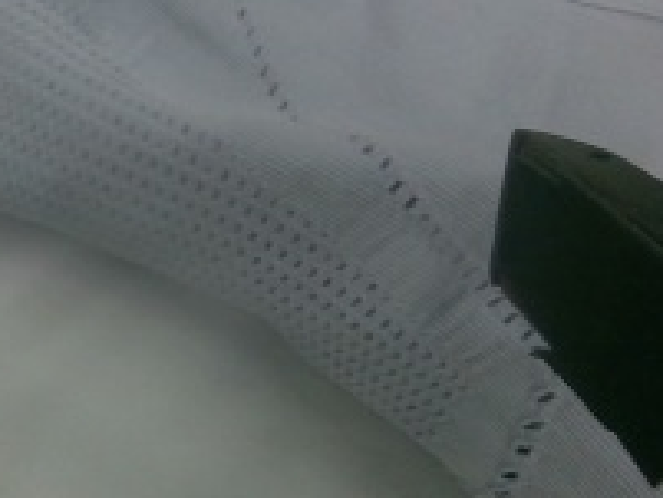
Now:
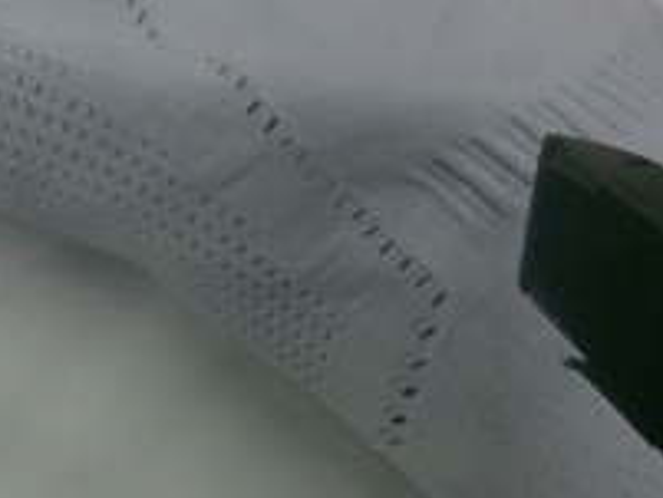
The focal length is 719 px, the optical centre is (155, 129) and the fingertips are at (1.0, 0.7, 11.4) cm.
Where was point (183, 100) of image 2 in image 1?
[330, 177]
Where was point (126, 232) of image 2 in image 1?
[261, 290]
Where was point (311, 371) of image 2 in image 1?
[424, 424]
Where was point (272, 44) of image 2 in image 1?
[396, 120]
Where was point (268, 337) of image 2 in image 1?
[385, 391]
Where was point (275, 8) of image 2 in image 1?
[394, 81]
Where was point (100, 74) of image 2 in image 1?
[252, 148]
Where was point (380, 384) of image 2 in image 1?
[495, 441]
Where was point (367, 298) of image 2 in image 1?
[490, 363]
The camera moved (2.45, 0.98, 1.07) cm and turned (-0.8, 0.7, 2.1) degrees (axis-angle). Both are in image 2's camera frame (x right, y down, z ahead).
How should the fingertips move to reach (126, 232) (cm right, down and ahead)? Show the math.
Same point in image 1: (261, 290)
Lens distortion: small
Corrected for the turn = (261, 290) rotated by (0.8, -0.7, -2.1) degrees = (257, 275)
Parallax in x = 257 - 126 = 131 px
Pixels from centre = 257 - 155 = 102 px
Depth = (focal length * move right - pixels from centre * move ahead) / parallax = (719 * 2.45 - 102 * 1.07) / 131 = (1761.55 - 109.14) / 131 = 1652.41 / 131 = 12.6 cm
Right of the camera = (x - centre x) * depth / focal length = (126 - 155) * 12.6 / 719 = -0.5 cm
Down from the camera = (y - centre y) * depth / focal length = (232 - 129) * 12.6 / 719 = 1.8 cm
Offset = (right, down, depth) - fingertips = (-0.5, 1.8, 12.6) - (1.0, 0.7, 11.4) = (-1.5, 1.1, 1.2) cm
Between the fingers? maybe
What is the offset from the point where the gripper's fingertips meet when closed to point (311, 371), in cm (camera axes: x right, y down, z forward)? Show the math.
Same point in image 1: (424, 424)
Lens distortion: small
Corrected for the turn = (424, 424) rotated by (0.8, -0.7, -2.1) degrees = (423, 401)
Parallax in x = 423 - 311 = 112 px
Pixels from centre = 423 - 155 = 268 px
Depth = (focal length * move right - pixels from centre * move ahead) / parallax = (719 * 2.45 - 268 * 1.07) / 112 = (1761.55 - 286.76) / 112 = 1474.79 / 112 = 13.2 cm
Right of the camera = (x - centre x) * depth / focal length = (311 - 155) * 13.2 / 719 = 2.9 cm
Down from the camera = (y - centre y) * depth / focal length = (371 - 129) * 13.2 / 719 = 4.4 cm
Offset = (right, down, depth) - fingertips = (2.9, 4.4, 13.2) - (1.0, 0.7, 11.4) = (1.9, 3.7, 1.8) cm
Between the fingers? no
